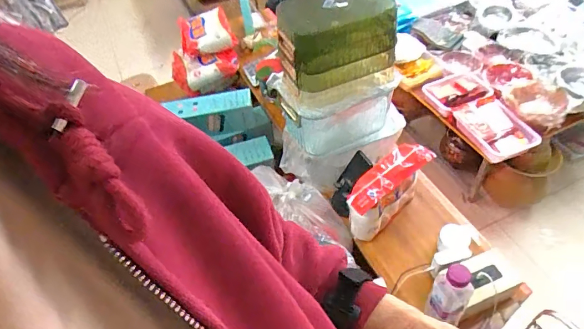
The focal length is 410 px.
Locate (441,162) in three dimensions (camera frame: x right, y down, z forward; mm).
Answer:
(863, -10, 2330)

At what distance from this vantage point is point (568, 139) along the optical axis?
2.214 metres

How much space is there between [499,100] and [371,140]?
1.182 metres

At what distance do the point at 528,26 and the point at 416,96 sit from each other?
0.906 meters

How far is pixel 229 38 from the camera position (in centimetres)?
154.4

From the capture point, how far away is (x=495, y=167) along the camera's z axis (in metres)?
2.077

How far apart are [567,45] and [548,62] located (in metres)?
0.187

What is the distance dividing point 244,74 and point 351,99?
0.763 meters

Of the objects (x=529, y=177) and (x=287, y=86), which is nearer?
(x=287, y=86)

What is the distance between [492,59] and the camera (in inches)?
88.15

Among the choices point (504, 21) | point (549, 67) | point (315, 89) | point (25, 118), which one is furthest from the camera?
point (504, 21)

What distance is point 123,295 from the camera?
0.175 meters

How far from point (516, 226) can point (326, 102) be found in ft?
5.722

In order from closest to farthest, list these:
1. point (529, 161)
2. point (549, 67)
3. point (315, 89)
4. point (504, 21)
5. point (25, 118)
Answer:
point (25, 118), point (315, 89), point (529, 161), point (549, 67), point (504, 21)

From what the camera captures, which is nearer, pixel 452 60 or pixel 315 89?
pixel 315 89

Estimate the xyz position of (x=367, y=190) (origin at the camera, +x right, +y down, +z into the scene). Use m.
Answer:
(0.164, 0.055, 0.881)

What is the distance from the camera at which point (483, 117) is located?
191.6 cm

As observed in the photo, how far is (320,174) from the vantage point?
3.430 feet

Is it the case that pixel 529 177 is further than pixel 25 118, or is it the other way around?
pixel 529 177

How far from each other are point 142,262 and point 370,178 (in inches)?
30.89

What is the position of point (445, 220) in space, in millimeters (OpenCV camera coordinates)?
(394, 144, 1041)

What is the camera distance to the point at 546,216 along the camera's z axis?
2.131 meters

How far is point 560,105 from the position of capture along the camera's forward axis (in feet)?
5.873
